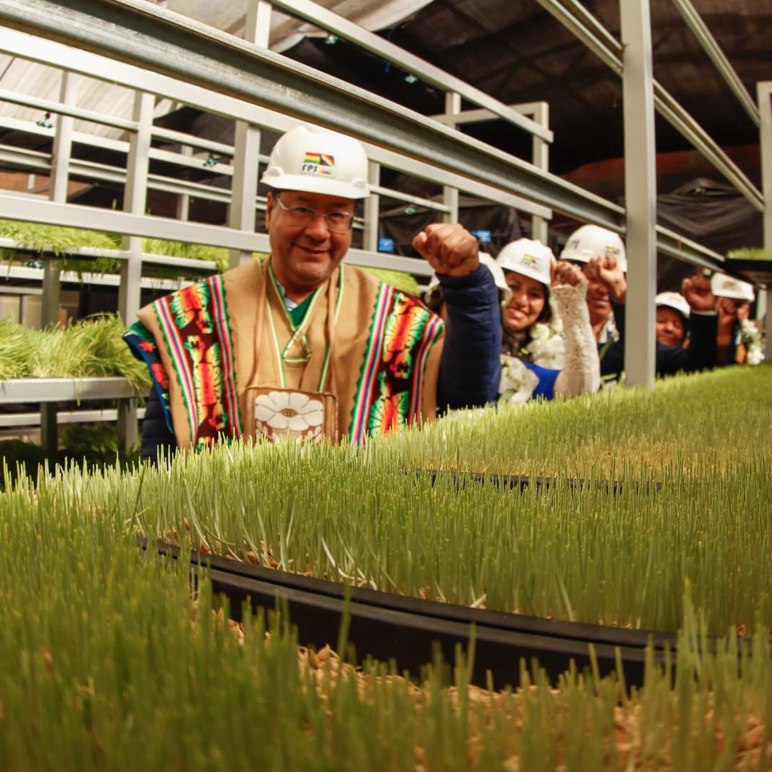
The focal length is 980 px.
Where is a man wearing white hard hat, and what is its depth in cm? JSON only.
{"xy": [316, 324], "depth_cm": 221.4}
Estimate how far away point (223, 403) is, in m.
2.12
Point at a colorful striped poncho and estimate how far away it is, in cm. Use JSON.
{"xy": [250, 338], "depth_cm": 215.7}
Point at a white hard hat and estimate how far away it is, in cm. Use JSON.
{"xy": [319, 164], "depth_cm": 209.8}
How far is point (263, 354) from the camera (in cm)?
215.8
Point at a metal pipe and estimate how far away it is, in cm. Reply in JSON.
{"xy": [638, 127], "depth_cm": 276.4}
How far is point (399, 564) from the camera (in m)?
0.94
